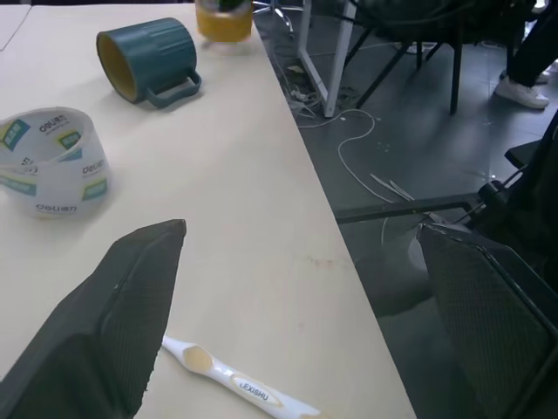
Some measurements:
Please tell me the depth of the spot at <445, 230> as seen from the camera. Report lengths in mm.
Close to 93mm.

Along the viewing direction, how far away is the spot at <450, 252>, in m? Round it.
Looks like 0.09m.

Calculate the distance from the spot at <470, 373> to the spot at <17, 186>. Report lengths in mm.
329mm or so.

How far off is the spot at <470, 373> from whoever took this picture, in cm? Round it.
The depth is 7cm.

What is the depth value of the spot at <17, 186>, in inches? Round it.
That's 11in.

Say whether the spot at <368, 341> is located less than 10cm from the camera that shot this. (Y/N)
N

